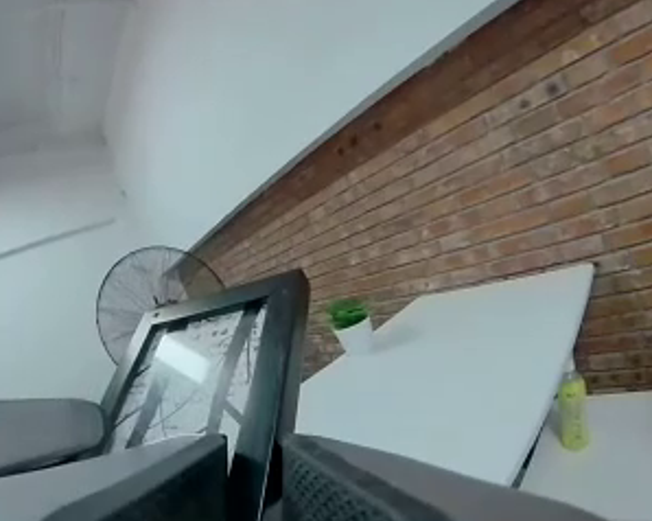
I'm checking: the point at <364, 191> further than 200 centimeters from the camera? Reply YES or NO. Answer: NO.
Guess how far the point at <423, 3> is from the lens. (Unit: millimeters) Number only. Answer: 756
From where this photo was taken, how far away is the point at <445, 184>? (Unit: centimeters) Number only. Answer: 105.4
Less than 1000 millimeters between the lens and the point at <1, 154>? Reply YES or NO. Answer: NO.
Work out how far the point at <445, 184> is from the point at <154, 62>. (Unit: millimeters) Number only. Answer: 1870
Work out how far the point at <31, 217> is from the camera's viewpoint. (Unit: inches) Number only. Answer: 92.6
